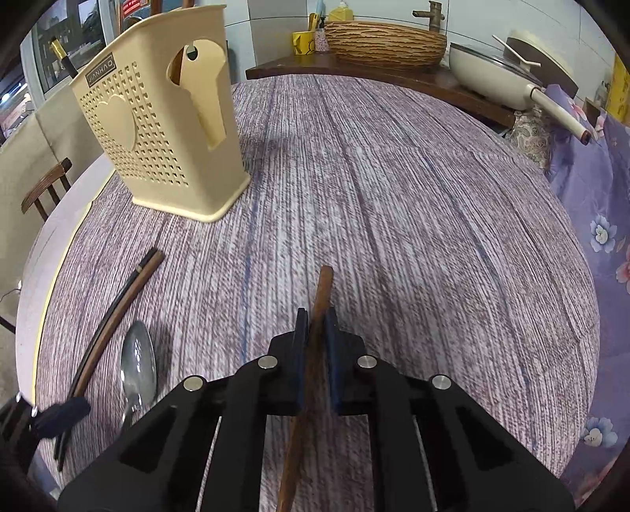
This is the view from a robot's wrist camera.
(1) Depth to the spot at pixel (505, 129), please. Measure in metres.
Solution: 0.414 m.
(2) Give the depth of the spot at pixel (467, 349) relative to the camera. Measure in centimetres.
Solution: About 11.1 cm.
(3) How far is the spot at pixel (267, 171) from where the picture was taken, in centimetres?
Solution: Roughly 21.0 cm from the viewpoint.
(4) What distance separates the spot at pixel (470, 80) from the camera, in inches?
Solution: Maybe 15.2 in.
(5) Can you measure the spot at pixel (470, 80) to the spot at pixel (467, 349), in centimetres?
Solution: I get 63.0 cm.
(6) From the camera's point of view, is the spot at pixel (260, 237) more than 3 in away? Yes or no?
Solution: Yes
